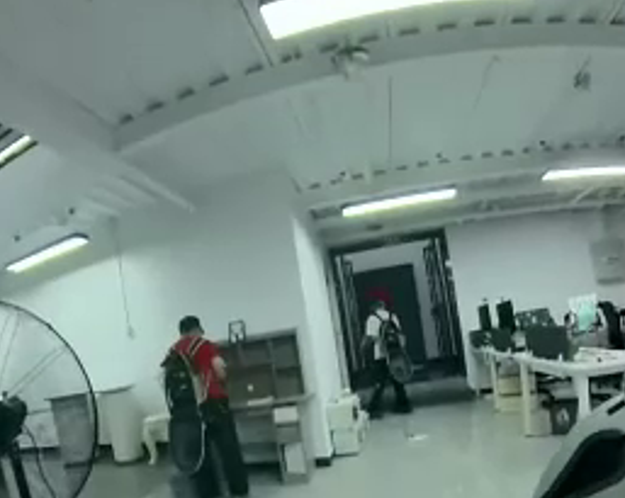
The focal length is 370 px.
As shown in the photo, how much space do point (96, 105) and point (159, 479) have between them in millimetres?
2883

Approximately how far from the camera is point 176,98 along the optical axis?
7.969ft

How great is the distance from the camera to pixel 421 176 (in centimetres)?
403.4

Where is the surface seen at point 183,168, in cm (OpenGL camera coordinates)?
(-115.9, 76.8, -334.3)

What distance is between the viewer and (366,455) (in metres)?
3.070

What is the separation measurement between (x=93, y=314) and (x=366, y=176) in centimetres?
336.7

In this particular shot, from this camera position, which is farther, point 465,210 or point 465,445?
point 465,210

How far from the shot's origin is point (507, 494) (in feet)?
6.157

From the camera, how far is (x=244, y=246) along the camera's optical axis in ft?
11.558

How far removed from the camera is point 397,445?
126.83 inches

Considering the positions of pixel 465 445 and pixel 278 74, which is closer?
pixel 278 74

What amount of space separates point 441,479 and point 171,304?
2.956m

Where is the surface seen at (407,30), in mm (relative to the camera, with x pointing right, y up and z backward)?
(572, 1358, -2205)

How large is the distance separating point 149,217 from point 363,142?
2.273 metres

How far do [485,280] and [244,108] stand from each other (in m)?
3.658

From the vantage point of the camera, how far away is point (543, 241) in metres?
4.581

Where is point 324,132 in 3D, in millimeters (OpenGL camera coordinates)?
(105, 995, -3203)

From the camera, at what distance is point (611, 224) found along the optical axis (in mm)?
4508

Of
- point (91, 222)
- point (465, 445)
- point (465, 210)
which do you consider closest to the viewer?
point (465, 445)

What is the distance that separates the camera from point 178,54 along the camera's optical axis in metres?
2.079

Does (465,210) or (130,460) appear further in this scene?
(465,210)

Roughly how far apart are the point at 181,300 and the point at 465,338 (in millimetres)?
3452

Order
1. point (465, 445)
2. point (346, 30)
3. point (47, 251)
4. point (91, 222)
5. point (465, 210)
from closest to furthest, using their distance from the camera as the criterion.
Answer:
1. point (346, 30)
2. point (465, 445)
3. point (47, 251)
4. point (91, 222)
5. point (465, 210)
